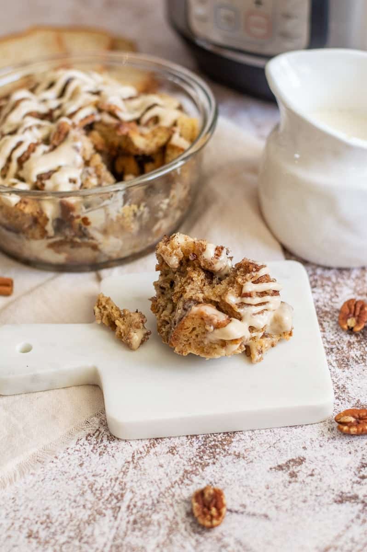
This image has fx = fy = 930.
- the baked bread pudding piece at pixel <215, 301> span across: 91 millimetres
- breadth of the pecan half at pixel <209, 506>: 18 millimetres
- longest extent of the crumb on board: 40 millimetres
